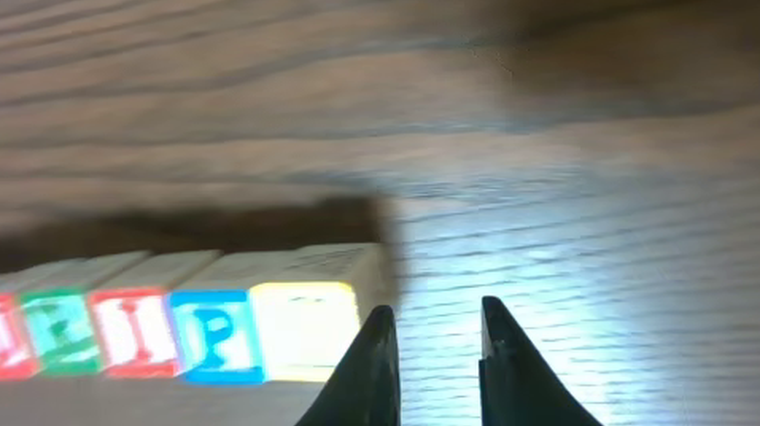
### Distance from the end of the fingers to the green-faced block, please.
14cm

